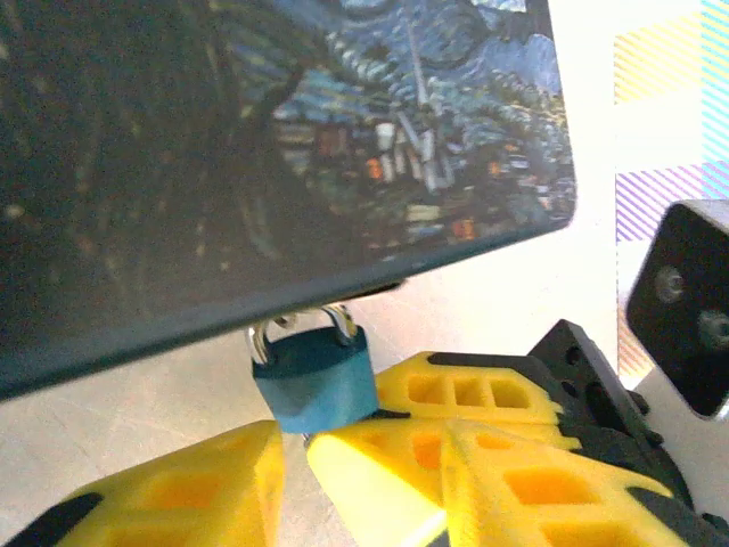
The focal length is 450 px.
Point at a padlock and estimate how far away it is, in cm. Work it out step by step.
Location: (313, 375)
Edges: (259, 388), (370, 355)
Apparent size = √((370 - 259)² + (388 - 355)²) = 116 px
Physical size ≈ 2.6 cm
Depth = focal length · physical size / apparent size = 450 · 2.6 / 116 = 10.1 cm
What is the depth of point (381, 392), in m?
0.12
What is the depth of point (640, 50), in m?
0.55
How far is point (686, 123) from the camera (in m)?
0.52
